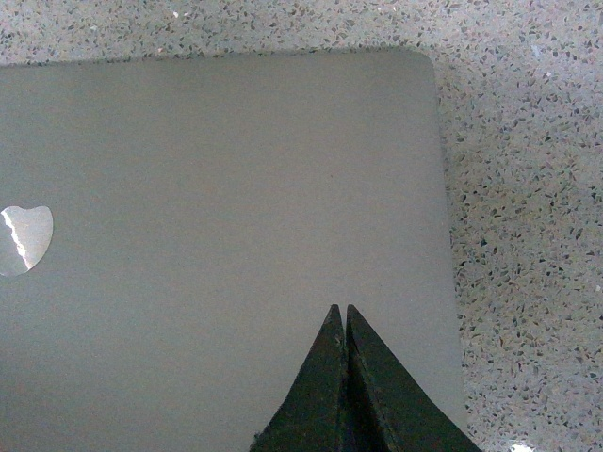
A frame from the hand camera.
In this picture, how far from the camera is the spot at <570, 416>? Answer in millimeters. No need to be exact. Return JSON.
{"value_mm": 164}

Estimate how far from the lens the spot at <135, 361> is. Answer in millimeters. No need to be exact. Return JSON.
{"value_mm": 173}

please estimate depth for the spot at <366, 56>
Answer in millimeters. No need to be exact. Return JSON.
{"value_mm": 174}

For this image, determine the depth of the spot at <431, 326>. Answer in millimeters. No need to be exact. Return JSON.
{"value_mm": 167}

